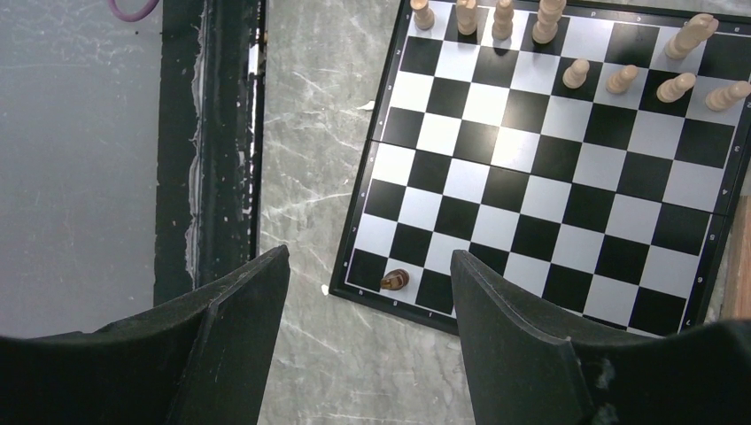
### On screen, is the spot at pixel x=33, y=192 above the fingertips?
Yes.

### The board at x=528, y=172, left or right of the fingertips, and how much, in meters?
Relative to the jaws, the side-to-side position of the board at x=528, y=172 is 0.121 meters right.

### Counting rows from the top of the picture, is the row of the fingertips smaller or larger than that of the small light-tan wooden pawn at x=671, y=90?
The row number is larger for the fingertips.

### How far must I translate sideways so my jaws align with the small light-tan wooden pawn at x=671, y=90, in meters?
The sideways correction needed to align the end effector with the small light-tan wooden pawn at x=671, y=90 is 0.209 meters right.

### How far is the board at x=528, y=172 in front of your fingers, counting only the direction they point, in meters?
Projected onto the approach axis, the distance from the fingertips to the board at x=528, y=172 comes to 0.138 meters.

